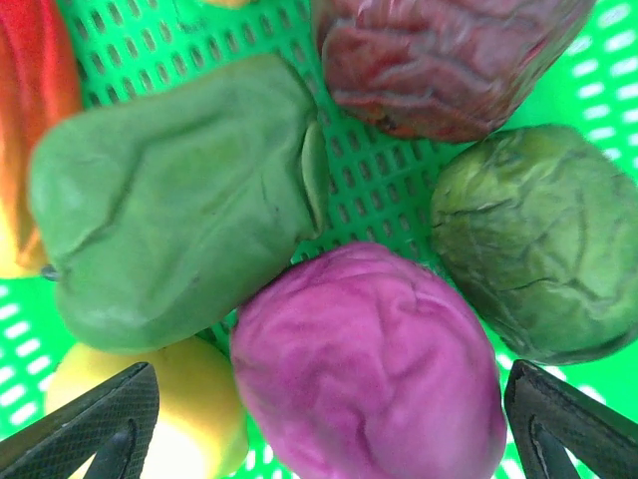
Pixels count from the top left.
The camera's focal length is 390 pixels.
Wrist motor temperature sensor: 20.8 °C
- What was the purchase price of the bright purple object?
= Cannot be determined from the photo.
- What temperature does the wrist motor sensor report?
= The wrist motor sensor reports a temperature of 20.8 °C.
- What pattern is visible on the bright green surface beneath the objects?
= The surface has a regular pattern of small, elongated holes arranged in rows.
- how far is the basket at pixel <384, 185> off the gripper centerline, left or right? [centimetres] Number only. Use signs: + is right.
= 2.0
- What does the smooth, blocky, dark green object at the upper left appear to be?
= A green bell pepper, possibly artificial.
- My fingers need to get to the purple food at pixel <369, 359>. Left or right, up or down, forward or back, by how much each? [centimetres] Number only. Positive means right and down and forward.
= [0.8, -1.5, -0.8]
